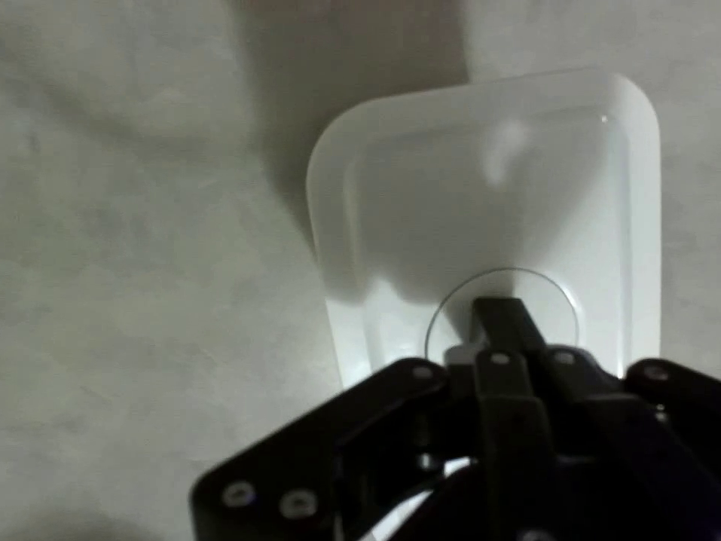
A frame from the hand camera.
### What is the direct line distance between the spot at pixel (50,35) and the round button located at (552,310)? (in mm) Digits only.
271

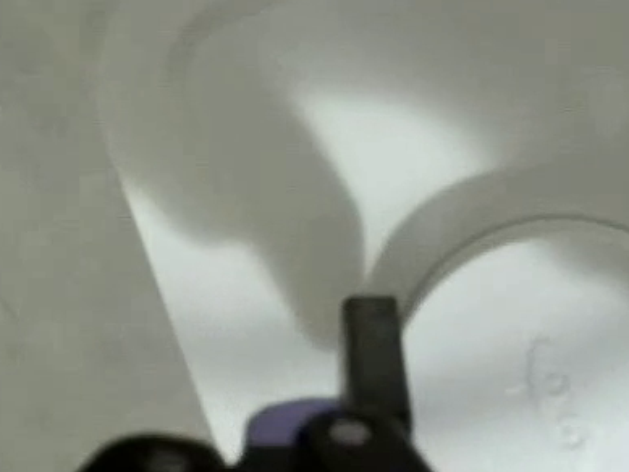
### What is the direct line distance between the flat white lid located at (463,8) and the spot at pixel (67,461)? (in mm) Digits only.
417

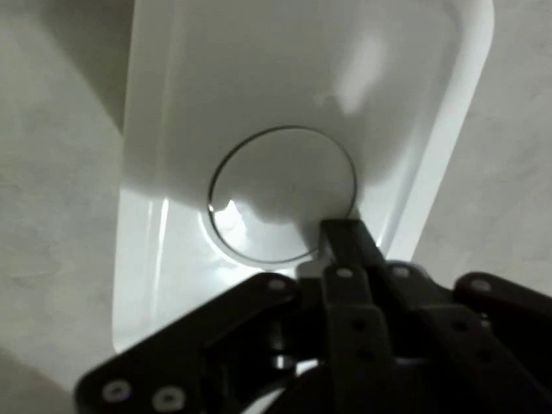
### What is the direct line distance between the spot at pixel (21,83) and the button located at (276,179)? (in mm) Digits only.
197

